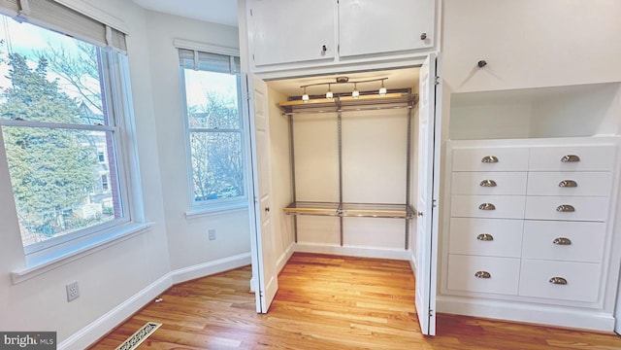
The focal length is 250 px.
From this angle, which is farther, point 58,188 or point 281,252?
point 281,252

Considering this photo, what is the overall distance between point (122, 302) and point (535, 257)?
10.8 ft

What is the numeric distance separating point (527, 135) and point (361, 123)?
1560 millimetres

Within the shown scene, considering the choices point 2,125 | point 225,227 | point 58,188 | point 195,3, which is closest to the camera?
point 2,125

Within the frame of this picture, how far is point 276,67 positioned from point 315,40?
36 centimetres

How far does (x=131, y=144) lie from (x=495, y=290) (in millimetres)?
3276

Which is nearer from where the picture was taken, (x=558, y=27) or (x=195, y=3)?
(x=558, y=27)

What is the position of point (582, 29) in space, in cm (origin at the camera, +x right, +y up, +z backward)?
(176, 94, -161)

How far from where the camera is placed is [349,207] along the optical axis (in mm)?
2959

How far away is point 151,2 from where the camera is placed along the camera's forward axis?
218 cm

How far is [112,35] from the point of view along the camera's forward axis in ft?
6.54

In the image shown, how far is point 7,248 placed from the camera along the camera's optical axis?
4.61 feet

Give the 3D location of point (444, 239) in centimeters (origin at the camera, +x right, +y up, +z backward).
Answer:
(107, -52, -198)

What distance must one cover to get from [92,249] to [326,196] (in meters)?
2.25

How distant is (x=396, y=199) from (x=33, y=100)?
3228mm

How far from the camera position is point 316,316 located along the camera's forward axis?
207 centimetres

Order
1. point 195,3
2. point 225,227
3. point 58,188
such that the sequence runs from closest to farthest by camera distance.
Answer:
point 58,188
point 195,3
point 225,227

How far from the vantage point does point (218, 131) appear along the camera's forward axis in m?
2.73

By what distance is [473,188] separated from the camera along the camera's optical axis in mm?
1890

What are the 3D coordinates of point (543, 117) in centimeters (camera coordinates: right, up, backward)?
(204, 50, -217)

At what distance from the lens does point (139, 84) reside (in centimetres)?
223

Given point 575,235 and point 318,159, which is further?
point 318,159

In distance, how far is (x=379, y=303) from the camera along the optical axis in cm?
221
